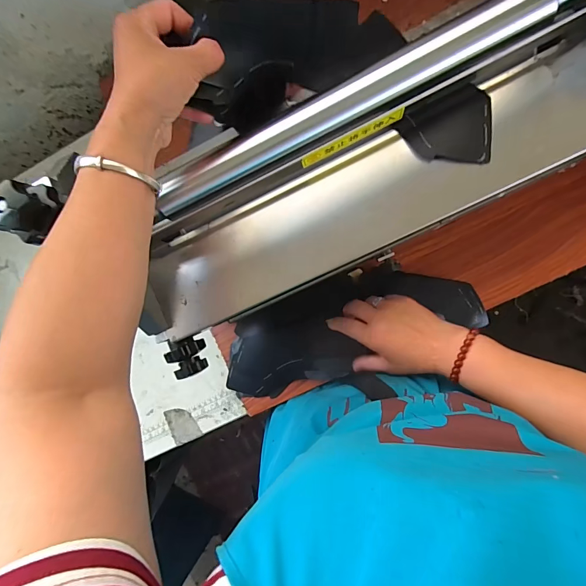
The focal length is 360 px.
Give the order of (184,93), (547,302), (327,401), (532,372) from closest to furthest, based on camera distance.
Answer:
1. (184,93)
2. (532,372)
3. (327,401)
4. (547,302)

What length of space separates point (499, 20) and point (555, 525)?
0.376 metres

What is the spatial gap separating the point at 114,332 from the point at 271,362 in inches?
12.59

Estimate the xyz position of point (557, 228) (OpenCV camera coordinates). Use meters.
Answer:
(0.375, -0.091, 0.510)

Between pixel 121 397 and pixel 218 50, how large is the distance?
282 millimetres

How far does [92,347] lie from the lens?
242mm

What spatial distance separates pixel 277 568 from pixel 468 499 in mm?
94

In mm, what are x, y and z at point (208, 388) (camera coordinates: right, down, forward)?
(-136, 154, 579)

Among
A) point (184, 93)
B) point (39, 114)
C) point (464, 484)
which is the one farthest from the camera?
point (39, 114)

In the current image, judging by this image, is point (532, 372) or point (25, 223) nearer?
point (25, 223)

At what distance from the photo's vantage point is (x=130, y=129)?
261mm

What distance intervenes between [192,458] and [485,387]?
1.231 metres

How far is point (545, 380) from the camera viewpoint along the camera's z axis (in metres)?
0.342

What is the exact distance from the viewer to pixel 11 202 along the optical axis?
26.1 cm

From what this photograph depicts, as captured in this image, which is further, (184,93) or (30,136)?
(30,136)

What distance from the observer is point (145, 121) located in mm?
268

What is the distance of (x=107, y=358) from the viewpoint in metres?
0.250

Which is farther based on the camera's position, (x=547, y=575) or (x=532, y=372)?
(x=532, y=372)

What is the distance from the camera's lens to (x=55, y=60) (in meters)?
0.565

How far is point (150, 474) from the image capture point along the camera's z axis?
593 mm

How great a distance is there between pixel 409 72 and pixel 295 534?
377 millimetres

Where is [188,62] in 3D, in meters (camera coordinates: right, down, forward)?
(-0.082, -0.181, 0.283)

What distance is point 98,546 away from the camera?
6.80 inches
